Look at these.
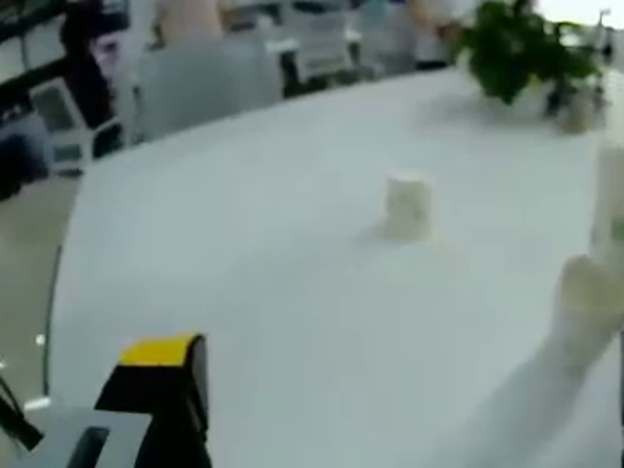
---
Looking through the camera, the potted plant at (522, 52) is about 23.7 in away.
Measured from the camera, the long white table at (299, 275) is 17.5 in away.
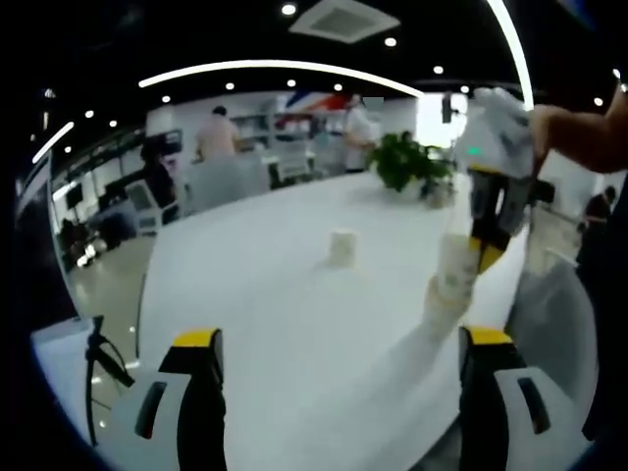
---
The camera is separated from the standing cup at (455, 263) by 8.8 in.
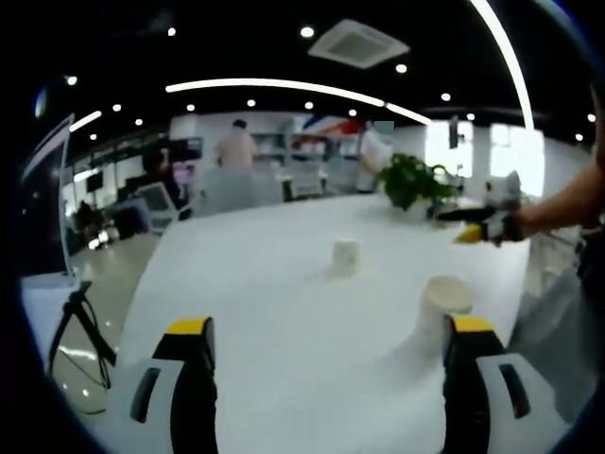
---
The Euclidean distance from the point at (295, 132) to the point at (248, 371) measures 223.2 in.
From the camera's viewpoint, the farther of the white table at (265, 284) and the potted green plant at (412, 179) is the potted green plant.
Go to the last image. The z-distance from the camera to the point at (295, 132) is 197.7 in.
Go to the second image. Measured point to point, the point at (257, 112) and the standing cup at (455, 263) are 217.2 in apart.
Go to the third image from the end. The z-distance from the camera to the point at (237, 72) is 42.1 in.
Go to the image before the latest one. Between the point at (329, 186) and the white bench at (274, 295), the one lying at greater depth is the point at (329, 186).
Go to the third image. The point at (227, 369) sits 8.2 in from the camera.
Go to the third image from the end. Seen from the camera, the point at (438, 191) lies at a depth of 21.8 in.
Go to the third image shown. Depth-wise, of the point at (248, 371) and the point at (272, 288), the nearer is the point at (248, 371).
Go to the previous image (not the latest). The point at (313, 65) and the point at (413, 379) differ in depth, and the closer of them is the point at (413, 379).
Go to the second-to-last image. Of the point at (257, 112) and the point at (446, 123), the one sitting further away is the point at (257, 112).
